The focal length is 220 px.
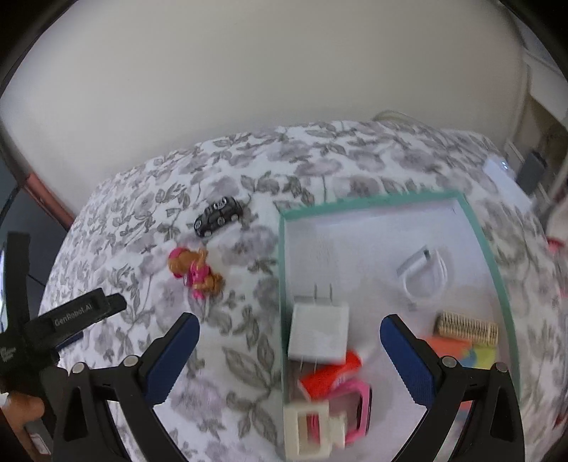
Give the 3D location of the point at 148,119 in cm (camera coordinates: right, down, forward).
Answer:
(-37.6, -35.2, 42.1)

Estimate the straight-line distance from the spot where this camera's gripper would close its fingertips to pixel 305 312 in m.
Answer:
0.028

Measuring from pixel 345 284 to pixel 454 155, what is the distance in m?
0.316

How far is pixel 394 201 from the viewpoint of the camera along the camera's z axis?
0.748ft

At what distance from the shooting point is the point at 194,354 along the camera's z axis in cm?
20.8

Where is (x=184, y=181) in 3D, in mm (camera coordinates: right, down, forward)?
(-206, -138, 385)

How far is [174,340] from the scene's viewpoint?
0.081m

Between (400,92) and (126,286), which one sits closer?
(126,286)

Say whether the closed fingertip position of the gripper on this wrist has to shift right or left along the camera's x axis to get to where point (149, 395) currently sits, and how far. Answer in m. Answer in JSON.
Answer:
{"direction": "left", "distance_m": 0.051}

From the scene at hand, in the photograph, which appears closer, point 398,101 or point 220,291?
point 220,291

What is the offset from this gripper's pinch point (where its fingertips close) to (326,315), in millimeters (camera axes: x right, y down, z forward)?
(26, 9, 19)

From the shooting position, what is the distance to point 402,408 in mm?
137

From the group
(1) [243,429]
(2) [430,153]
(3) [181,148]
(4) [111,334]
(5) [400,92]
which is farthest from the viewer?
(3) [181,148]

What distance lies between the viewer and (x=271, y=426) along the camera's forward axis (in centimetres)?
15.6

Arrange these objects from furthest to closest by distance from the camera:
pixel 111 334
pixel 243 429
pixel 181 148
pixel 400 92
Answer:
pixel 181 148
pixel 400 92
pixel 111 334
pixel 243 429

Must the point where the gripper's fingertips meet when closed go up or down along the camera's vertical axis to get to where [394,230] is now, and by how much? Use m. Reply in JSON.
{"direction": "up", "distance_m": 0.059}

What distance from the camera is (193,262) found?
0.243m

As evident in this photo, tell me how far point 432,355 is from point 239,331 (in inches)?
7.40

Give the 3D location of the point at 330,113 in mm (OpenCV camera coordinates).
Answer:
(89, -286, 387)

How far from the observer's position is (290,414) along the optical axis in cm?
13.0

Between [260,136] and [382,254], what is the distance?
0.339m

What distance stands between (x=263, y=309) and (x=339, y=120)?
0.402 m

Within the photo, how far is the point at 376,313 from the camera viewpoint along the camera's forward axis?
0.622ft

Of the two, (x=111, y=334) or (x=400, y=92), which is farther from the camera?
(x=400, y=92)

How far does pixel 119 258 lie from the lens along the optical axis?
315mm

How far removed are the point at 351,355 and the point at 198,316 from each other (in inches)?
6.83

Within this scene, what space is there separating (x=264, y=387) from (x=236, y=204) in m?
0.227
